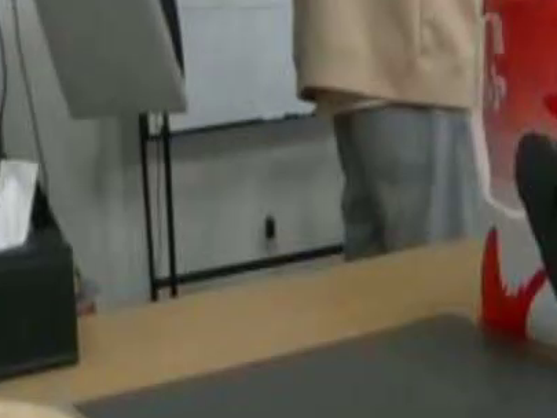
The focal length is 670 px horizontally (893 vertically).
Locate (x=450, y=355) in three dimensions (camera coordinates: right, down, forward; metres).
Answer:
(0.162, 0.104, 0.668)

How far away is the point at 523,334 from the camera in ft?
2.271

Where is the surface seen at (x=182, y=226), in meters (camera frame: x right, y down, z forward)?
(-0.467, 0.060, 3.193)

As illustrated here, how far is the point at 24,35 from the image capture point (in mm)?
2883

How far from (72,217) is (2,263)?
251.8 cm

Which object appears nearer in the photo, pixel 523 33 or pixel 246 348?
pixel 523 33

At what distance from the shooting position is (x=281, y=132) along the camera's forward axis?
3351 millimetres

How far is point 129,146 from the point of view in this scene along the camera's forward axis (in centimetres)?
313.8

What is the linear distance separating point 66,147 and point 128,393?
2581 mm

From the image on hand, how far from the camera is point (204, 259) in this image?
3252 millimetres

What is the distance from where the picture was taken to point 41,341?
67.1 centimetres

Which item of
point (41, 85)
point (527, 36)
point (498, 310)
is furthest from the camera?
point (41, 85)

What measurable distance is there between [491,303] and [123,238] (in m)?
2.641

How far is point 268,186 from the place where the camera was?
335.4cm

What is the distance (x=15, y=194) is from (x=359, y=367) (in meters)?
0.385

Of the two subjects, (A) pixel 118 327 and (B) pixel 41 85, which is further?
(B) pixel 41 85

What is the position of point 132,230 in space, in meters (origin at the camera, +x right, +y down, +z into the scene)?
(-0.708, 0.076, 3.188)

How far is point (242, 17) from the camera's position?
122.14 inches

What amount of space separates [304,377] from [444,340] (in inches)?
6.32

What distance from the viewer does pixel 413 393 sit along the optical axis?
23.53 inches

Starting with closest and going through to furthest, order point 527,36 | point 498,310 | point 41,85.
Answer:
point 527,36 → point 498,310 → point 41,85

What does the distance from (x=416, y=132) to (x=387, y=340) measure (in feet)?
2.041
